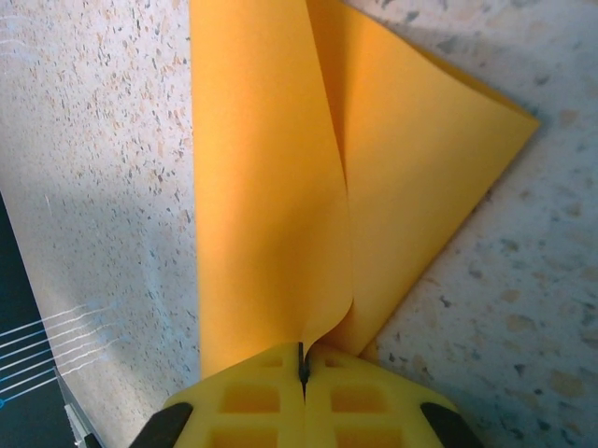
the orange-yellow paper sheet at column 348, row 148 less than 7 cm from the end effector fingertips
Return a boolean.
True

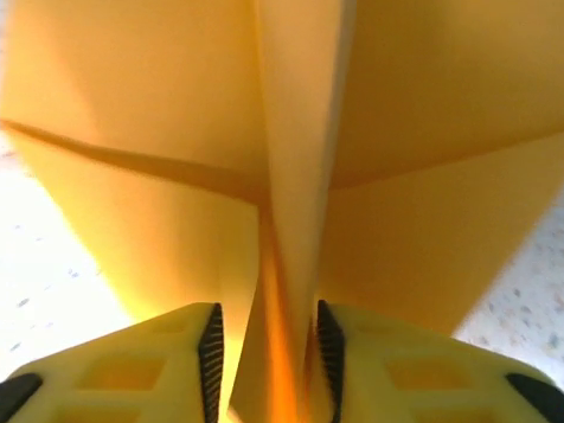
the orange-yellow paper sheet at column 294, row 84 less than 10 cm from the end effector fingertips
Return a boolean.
True

